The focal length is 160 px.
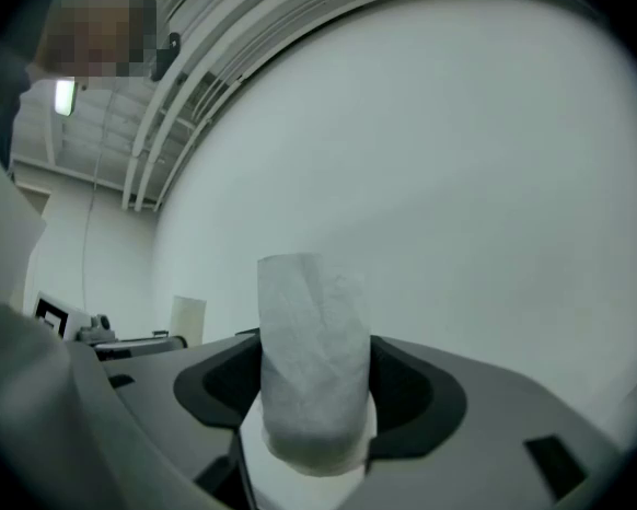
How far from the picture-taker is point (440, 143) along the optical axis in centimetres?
22.0

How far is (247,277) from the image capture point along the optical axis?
406 millimetres

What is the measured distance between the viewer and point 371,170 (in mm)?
280

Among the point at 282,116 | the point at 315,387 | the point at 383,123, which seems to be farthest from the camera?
the point at 282,116

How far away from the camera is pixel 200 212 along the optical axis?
678 millimetres

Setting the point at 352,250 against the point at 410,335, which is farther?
the point at 352,250

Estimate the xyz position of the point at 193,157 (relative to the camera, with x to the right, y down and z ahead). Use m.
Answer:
(-1.120, -0.883, 1.130)

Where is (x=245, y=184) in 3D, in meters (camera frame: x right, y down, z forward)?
(-0.240, -0.234, 0.493)

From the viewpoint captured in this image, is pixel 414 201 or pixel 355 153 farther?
pixel 355 153

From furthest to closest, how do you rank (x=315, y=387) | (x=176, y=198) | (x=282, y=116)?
(x=176, y=198)
(x=282, y=116)
(x=315, y=387)

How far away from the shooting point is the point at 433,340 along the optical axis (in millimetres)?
190

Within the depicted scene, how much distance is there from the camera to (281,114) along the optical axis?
0.481 metres

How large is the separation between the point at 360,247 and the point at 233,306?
1.244ft

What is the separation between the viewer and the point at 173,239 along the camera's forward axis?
92.2 cm

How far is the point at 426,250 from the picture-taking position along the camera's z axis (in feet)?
0.712

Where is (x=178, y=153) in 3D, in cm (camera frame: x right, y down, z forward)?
(-157.9, -115.5, 134.8)

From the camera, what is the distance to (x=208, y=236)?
57.9 centimetres

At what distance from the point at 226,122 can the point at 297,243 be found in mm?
1144

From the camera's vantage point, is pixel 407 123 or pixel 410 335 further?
pixel 407 123

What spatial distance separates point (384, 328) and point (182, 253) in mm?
1006

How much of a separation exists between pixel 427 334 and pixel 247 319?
0.386 m

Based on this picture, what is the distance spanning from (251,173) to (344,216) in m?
0.386

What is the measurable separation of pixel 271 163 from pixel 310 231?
27.5 cm
